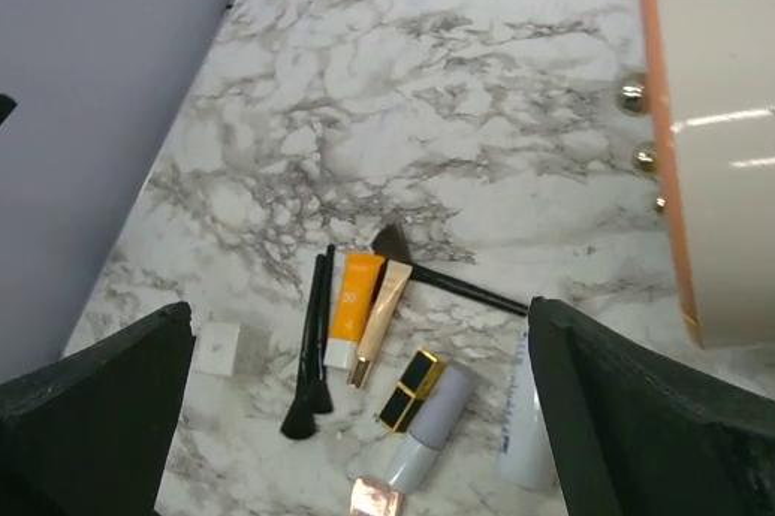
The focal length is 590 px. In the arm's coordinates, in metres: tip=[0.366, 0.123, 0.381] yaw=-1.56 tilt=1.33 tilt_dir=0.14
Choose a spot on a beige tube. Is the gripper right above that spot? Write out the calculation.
Beige tube: at (397, 271)
Going straight down, the gripper lands at: (619, 433)
Error right in the picture ≈ -0.179 m
Error up in the picture ≈ 0.161 m
Picture right, in the arm's axes = (cos(yaw), sin(yaw)) = (cos(-1.56), sin(-1.56)) = (0.011, -1.000)
Picture up, in the arm's axes = (-sin(yaw), cos(yaw)) = (1.000, 0.011)
Move = error right × picture right + error up × picture up = -0.179 × (0.011, -1.000) + 0.161 × (1.000, 0.011) = (0.159, 0.181) m
Goal = tip + move = (0.366, 0.123) + (0.159, 0.181) = (0.525, 0.304) m
Length of the move = √(0.159² + 0.181²) = 0.241 m
Lined up (within 0.02 m)? 0.241 ≥ 0.02, so no
